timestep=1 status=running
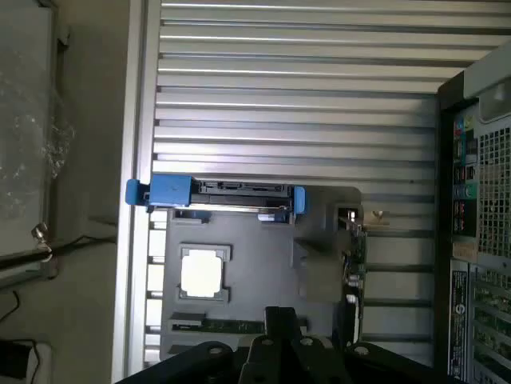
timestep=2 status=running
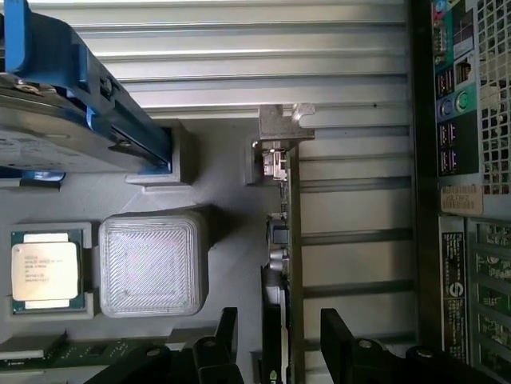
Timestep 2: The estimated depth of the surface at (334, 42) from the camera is 236mm.
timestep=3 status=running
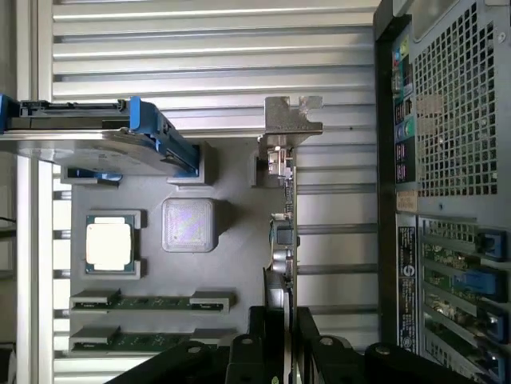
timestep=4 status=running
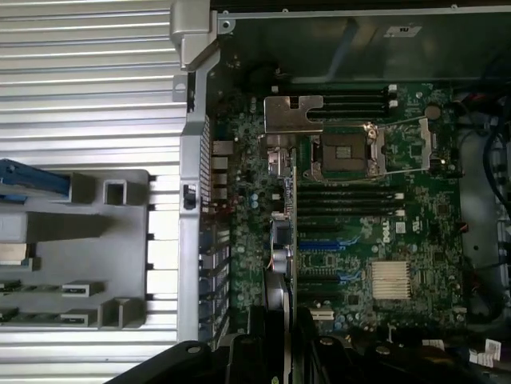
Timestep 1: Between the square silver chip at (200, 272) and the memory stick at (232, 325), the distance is 66mm.
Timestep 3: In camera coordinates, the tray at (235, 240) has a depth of 307mm.
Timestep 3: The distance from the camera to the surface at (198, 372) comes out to 87mm.
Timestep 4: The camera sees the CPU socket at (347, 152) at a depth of 399mm.
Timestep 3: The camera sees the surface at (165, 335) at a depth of 301mm.
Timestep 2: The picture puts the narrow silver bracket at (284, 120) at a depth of 107mm.
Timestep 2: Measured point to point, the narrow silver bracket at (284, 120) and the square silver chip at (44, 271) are 194mm apart.
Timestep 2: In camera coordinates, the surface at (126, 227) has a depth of 85mm.
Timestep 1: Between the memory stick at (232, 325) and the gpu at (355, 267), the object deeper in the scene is the memory stick.
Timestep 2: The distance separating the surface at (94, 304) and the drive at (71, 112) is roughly 164mm.
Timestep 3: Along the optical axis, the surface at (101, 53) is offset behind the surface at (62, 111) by 161mm.
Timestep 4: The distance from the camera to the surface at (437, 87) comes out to 406mm.
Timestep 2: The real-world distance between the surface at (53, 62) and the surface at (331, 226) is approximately 202mm.
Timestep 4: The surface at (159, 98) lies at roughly 437mm from the camera.
